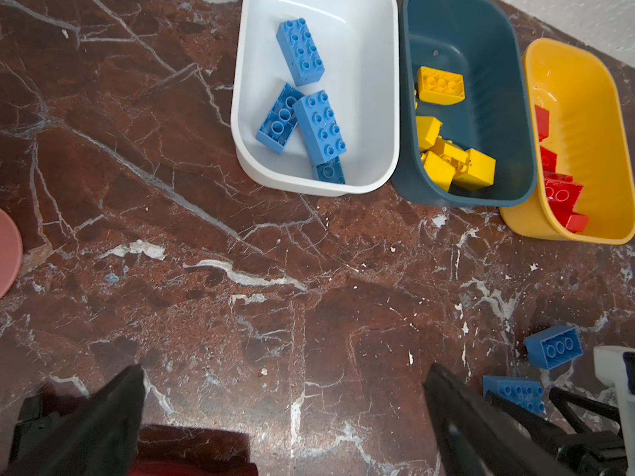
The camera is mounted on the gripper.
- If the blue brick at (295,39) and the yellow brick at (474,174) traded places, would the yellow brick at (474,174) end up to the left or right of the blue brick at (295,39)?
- left
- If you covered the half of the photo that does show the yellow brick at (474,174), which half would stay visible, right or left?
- left
